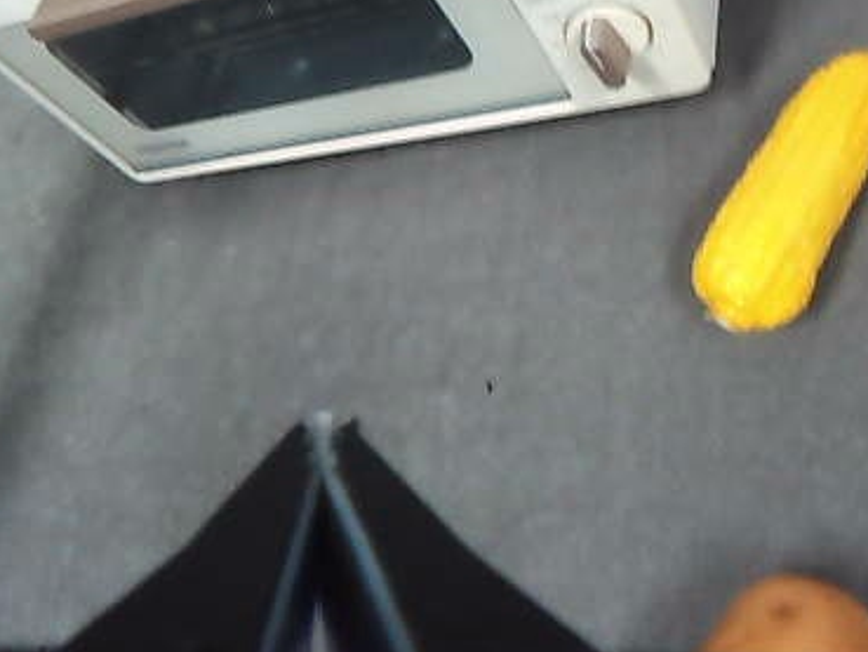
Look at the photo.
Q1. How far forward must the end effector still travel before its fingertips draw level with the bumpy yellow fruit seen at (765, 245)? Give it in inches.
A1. Ignoring sideways offset, the bumpy yellow fruit seen at (765, 245) is ahead of the fingertips along the gripper's axis by 10.8 inches.

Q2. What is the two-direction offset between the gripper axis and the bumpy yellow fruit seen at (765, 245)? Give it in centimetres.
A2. In the gripper's frame, pointing the fingers straight at the bumpy yellow fruit seen at (765, 245) calls for a shift of 17.1 centimetres to the right and 8.1 centimetres down.

